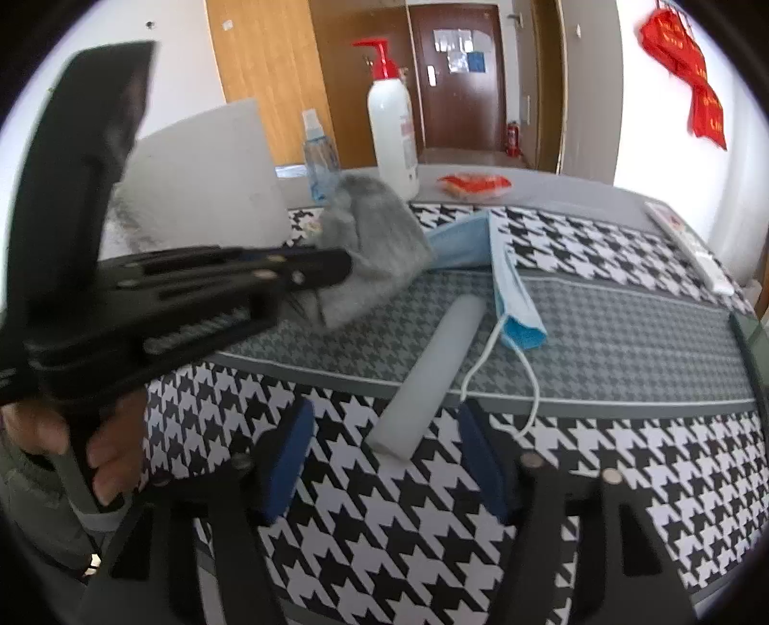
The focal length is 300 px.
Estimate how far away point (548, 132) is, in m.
1.827
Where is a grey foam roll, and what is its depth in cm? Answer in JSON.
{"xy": [404, 421], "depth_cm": 13.1}
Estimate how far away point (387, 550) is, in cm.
9.9
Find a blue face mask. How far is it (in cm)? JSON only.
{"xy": [474, 242], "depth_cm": 19.8}
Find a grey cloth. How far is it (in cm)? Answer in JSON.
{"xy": [366, 220], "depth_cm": 15.2}
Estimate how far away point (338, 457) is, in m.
0.133
